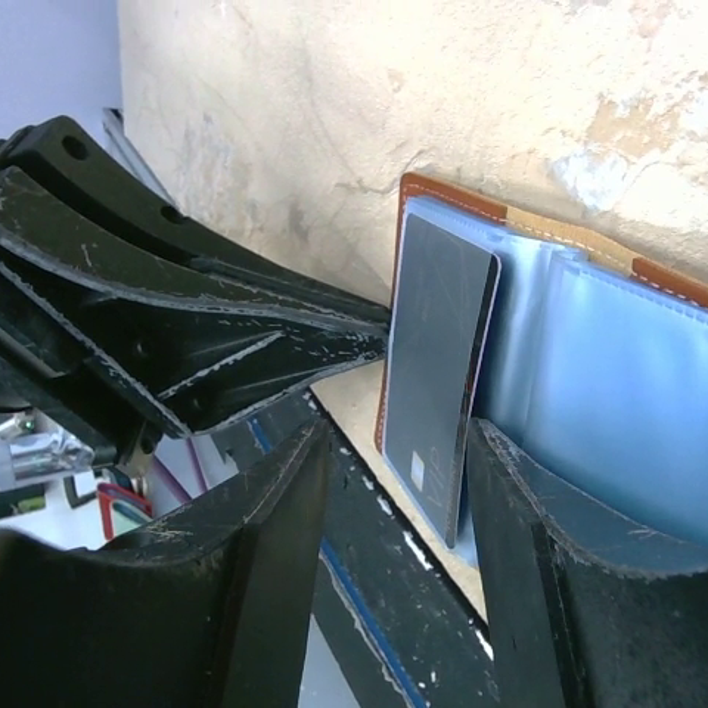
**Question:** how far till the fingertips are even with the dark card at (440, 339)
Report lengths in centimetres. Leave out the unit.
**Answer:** 2.3

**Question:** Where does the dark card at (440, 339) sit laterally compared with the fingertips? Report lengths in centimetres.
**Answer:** right 1.2

